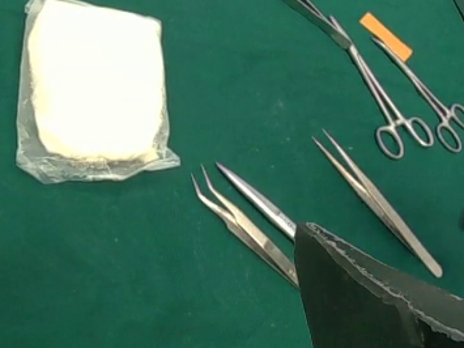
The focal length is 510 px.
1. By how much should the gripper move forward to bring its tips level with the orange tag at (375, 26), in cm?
Roughly 33 centimeters
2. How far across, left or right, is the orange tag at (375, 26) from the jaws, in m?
Right: 0.20 meters
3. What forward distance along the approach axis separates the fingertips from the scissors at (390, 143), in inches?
Roughly 8 inches
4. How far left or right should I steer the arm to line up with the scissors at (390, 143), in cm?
Right: 19 centimeters
